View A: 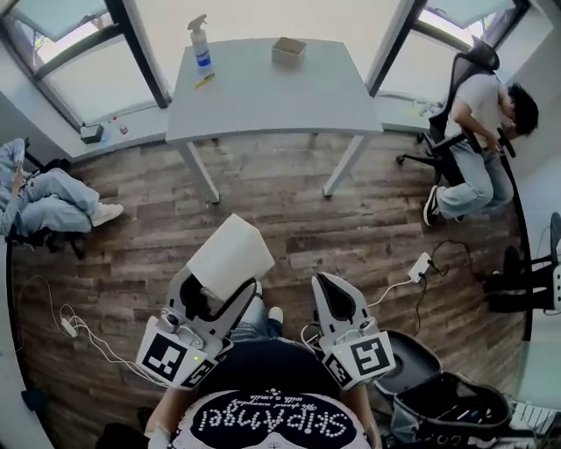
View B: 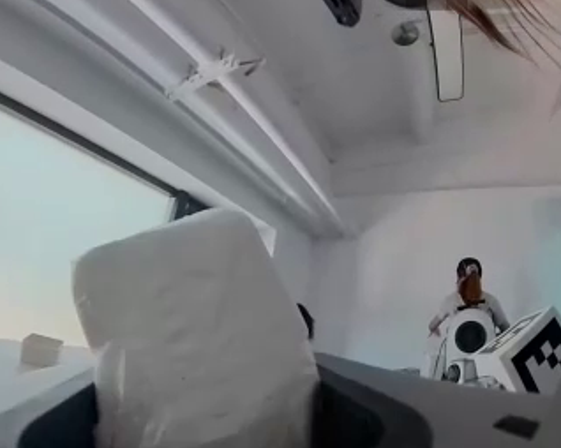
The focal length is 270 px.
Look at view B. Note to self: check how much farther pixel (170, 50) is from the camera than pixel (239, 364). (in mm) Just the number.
863
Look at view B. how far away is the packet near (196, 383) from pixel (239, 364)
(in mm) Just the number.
13
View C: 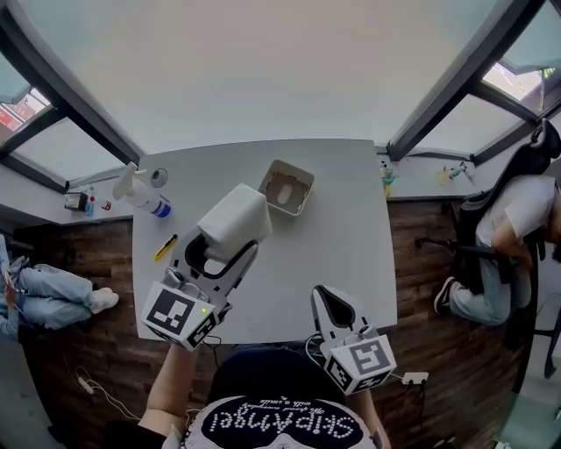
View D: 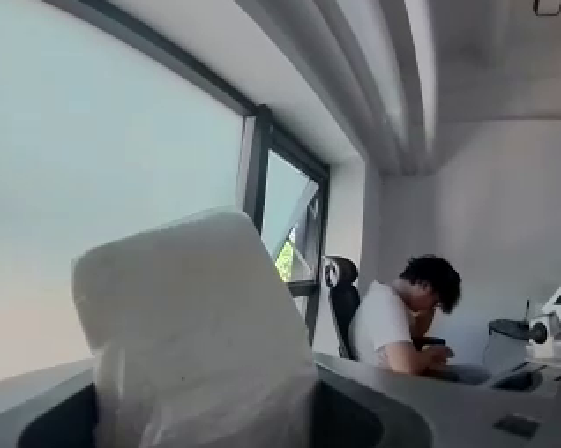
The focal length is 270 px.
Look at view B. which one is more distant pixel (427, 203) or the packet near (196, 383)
pixel (427, 203)
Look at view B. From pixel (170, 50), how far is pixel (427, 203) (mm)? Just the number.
2754
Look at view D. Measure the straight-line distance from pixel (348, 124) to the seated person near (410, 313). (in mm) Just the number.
1045
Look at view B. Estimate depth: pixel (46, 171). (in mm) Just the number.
974
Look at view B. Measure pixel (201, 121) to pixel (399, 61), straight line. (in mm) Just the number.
1969
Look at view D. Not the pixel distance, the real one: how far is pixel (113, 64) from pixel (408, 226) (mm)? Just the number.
2584
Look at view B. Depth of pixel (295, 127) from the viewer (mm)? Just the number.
2650
